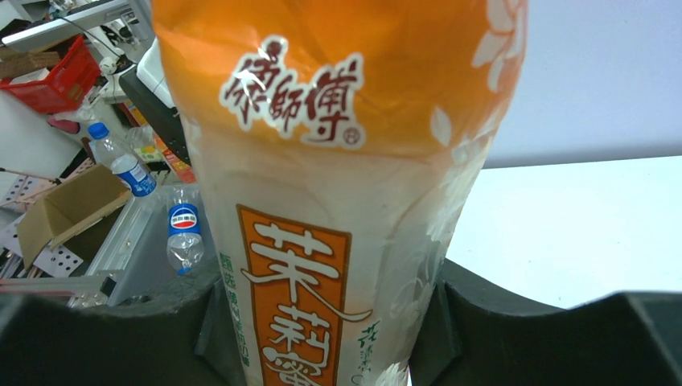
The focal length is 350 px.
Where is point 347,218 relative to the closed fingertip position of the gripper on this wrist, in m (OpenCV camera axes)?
(0.004, -0.014, -0.089)

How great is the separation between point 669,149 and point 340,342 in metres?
0.899

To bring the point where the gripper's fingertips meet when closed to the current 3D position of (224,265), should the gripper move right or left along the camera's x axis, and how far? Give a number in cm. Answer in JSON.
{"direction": "left", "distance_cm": 2.3}

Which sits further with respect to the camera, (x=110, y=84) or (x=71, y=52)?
(x=71, y=52)

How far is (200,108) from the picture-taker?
57mm

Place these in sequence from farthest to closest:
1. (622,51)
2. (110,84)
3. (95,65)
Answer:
(95,65)
(110,84)
(622,51)

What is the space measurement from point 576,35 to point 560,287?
393mm

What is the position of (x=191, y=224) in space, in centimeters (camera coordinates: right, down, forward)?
(-30.2, 6.6, 71.3)

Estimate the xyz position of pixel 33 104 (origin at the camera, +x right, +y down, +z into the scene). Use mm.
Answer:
(-1787, -513, 2018)

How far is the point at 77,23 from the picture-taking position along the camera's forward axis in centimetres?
67.2

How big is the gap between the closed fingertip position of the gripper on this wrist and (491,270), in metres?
0.525

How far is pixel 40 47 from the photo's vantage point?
670 millimetres

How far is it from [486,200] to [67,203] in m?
1.325

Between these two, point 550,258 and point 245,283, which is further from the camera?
point 550,258

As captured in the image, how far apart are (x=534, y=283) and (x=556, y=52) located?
1.222 feet

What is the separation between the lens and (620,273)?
550mm

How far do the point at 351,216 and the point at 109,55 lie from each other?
1411 millimetres

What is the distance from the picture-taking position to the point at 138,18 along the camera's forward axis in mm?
542

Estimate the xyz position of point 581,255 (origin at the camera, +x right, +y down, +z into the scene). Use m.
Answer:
(0.408, 0.105, 0.580)

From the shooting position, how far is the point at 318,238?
63mm

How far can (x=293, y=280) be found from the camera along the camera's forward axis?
70 mm

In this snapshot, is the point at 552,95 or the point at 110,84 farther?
the point at 110,84

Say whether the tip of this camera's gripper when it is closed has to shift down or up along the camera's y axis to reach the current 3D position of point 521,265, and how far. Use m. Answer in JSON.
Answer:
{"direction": "down", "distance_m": 0.106}

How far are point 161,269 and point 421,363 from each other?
76.3 centimetres

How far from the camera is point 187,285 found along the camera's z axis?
0.085m

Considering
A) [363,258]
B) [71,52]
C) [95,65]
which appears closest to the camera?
[363,258]

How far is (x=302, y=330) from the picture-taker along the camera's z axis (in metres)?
0.078
